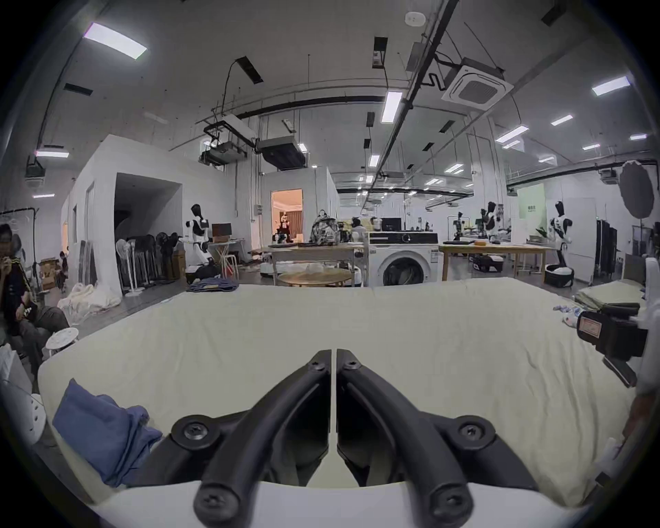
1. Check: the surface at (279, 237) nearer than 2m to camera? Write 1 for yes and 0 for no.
0
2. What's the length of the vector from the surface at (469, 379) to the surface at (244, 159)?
7.08m
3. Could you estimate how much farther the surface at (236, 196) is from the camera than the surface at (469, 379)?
5.42m
